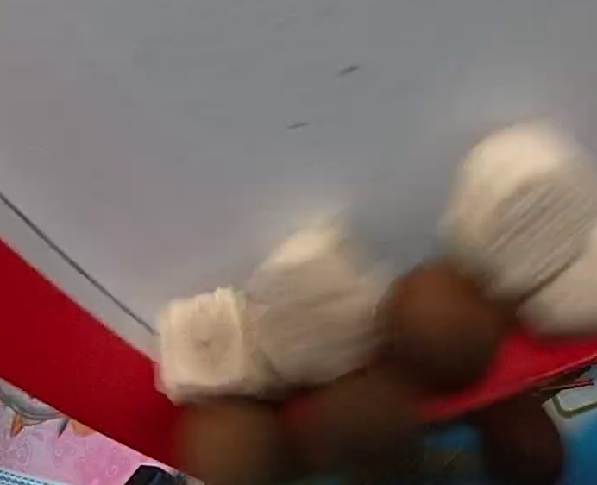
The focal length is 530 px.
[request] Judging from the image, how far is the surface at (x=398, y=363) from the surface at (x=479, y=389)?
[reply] ~1.5 cm
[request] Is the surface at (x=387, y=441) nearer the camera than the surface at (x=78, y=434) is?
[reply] yes
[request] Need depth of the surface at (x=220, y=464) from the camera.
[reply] ~8.7 cm
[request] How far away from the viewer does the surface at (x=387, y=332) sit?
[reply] ~8.1 cm
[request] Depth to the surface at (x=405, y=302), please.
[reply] ~7.9 cm
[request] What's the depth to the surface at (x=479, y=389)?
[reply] ~8.2 cm
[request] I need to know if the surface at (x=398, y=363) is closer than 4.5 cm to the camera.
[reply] no
